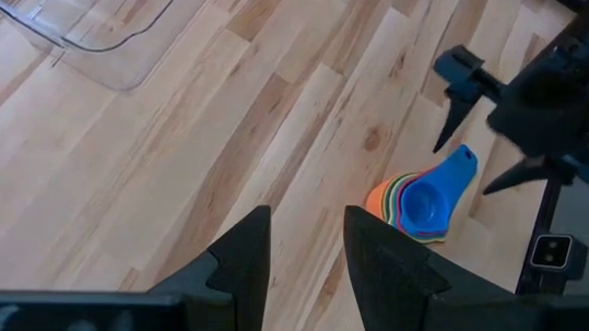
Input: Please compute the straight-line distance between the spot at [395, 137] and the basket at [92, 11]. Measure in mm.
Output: Roughly 405 millimeters in a straight line.
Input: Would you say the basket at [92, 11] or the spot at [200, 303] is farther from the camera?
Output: That's the basket at [92, 11].
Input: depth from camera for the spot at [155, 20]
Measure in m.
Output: I'd say 0.424 meters.
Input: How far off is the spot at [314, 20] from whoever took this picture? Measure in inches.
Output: It's roughly 18.9 inches from the lens.
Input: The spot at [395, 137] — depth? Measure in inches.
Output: Close to 18.4 inches.
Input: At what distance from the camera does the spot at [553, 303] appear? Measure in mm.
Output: Approximately 38 millimeters.
